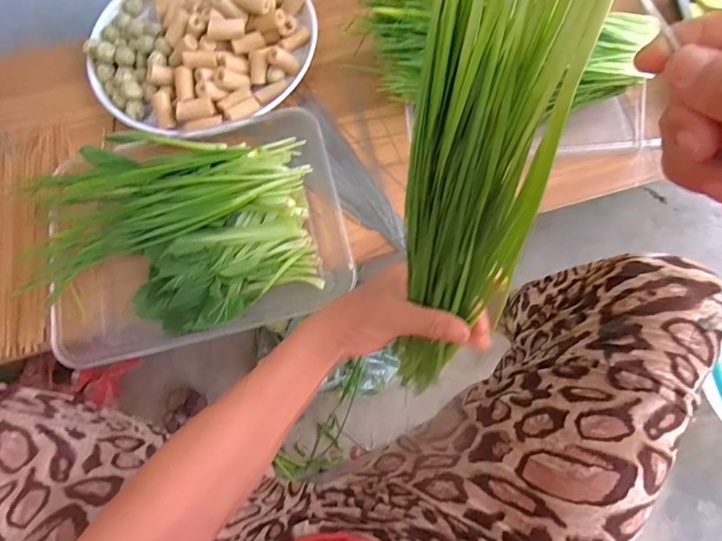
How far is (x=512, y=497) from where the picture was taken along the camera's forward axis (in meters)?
0.349

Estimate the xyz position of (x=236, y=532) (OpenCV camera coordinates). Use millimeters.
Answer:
(-124, 259, 419)

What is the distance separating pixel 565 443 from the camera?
13.36 inches

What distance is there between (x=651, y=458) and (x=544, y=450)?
0.241ft

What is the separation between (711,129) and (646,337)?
20.8 centimetres

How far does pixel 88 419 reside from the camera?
18.30 inches

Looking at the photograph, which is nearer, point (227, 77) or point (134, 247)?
point (134, 247)

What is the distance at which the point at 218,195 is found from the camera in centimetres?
50.4

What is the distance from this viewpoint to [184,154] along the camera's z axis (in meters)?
0.534

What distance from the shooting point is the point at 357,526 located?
1.325 ft

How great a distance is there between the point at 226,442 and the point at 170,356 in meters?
0.545

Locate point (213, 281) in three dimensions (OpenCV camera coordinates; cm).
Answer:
(-17.9, 1.3, 50.0)

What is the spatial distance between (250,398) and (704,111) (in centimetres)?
30.8

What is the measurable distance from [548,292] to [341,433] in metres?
0.453

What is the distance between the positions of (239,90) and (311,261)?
0.280 m

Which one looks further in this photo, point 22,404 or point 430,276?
point 22,404

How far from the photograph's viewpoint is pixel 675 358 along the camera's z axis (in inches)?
12.88

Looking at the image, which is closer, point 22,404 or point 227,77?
point 22,404

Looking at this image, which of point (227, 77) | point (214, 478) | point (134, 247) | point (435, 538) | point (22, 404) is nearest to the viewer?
point (214, 478)

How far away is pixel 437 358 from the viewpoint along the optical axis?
0.375 meters

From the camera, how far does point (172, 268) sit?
499mm

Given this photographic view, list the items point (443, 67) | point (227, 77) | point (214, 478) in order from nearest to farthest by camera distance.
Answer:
point (443, 67) < point (214, 478) < point (227, 77)

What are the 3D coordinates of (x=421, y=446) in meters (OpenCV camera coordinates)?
(0.066, 0.191, 0.463)
